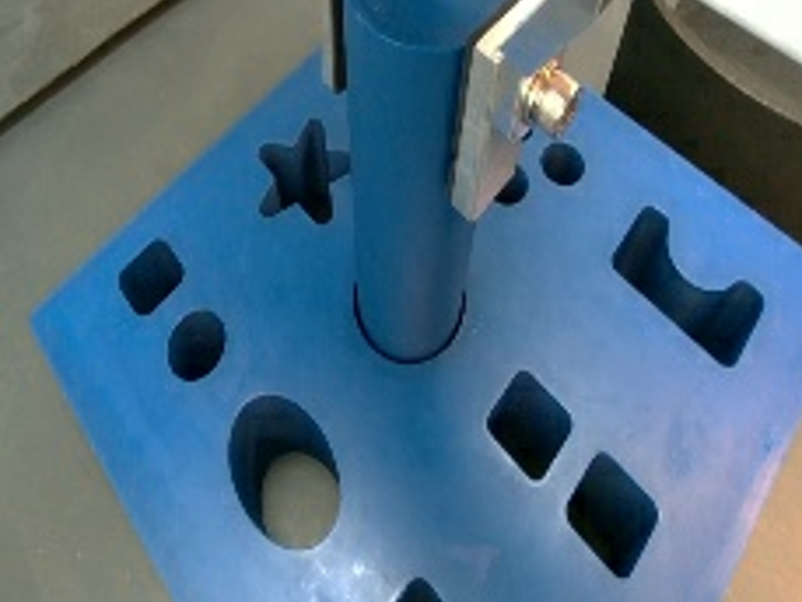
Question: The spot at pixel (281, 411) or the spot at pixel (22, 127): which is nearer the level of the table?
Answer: It's the spot at pixel (22, 127).

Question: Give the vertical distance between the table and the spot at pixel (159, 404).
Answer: It's 4.8 cm up.

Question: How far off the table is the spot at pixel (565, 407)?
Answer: It's 4.8 cm up.

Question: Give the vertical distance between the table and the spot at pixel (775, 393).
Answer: It's 4.8 cm up.

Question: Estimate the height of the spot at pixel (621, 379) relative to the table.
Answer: Its height is 4.8 cm.

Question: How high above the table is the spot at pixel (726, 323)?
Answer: It's 3.0 cm up.

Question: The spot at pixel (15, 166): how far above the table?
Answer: Its height is 0.0 cm.

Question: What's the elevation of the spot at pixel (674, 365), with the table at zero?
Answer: Its height is 4.8 cm.

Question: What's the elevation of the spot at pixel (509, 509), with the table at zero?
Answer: Its height is 4.8 cm.

